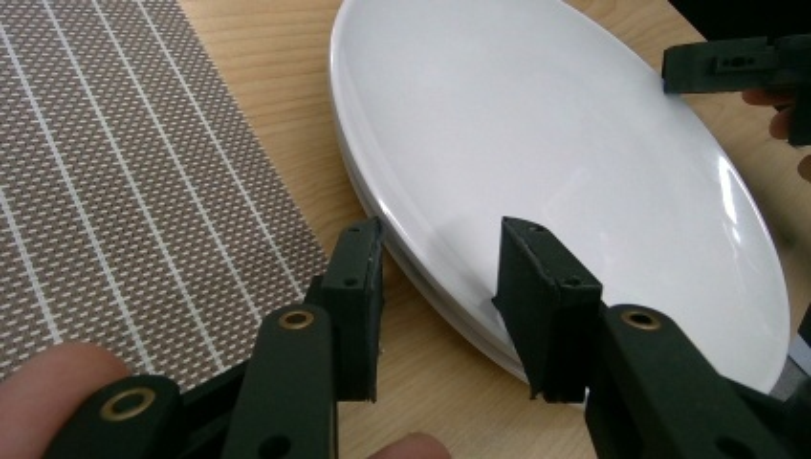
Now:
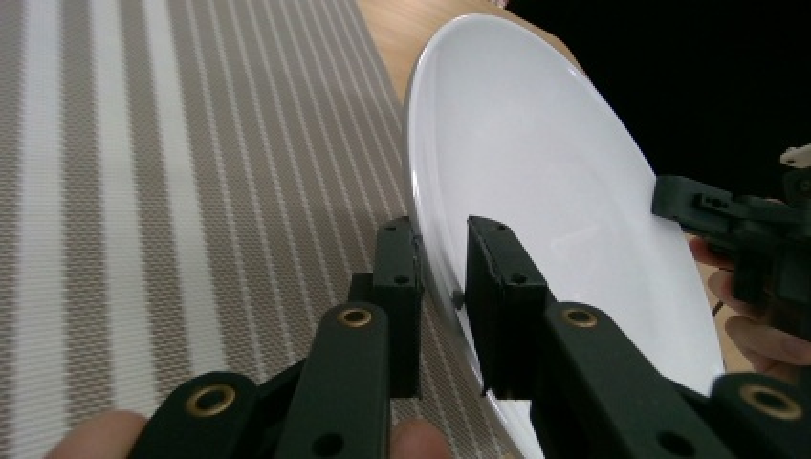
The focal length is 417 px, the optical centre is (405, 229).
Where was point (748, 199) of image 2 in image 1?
moved
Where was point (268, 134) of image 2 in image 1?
out of view
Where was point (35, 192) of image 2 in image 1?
out of view
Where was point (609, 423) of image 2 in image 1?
on the gripper
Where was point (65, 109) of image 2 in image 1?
out of view
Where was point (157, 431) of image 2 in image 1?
on the gripper
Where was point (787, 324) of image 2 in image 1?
out of view
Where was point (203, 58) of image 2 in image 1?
out of view
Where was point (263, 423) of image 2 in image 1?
on the gripper
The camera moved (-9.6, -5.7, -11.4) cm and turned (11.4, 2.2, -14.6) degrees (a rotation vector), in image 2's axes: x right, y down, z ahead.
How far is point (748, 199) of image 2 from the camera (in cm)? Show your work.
Same point in image 1: it moved, so can't triangulate
Estimated depth ≈ 22.6 cm
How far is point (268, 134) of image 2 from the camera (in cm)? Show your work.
Same point in image 1: out of view, so can't triangulate
Estimated depth ≈ 21.7 cm
